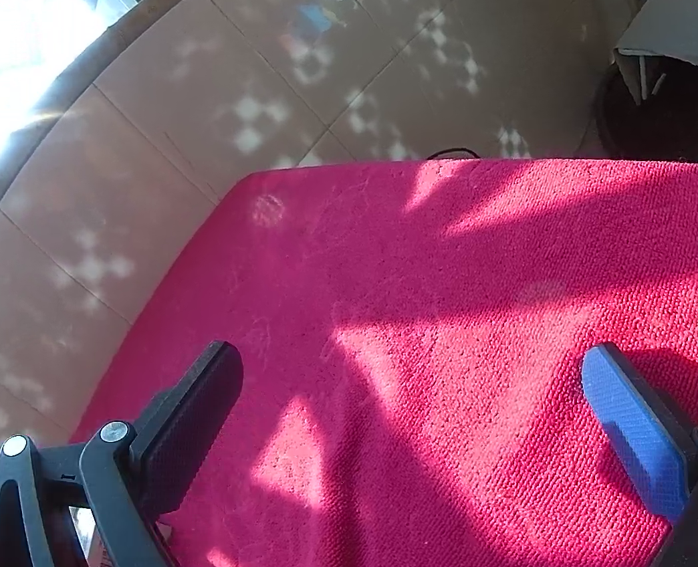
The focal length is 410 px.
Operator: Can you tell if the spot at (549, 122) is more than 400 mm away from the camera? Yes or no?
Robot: Yes
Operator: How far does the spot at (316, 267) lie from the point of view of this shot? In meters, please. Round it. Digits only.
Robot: 0.25
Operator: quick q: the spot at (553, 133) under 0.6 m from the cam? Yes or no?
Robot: No
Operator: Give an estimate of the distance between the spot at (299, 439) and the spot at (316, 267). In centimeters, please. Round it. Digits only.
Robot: 11
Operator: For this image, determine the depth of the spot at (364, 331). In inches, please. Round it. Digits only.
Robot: 7
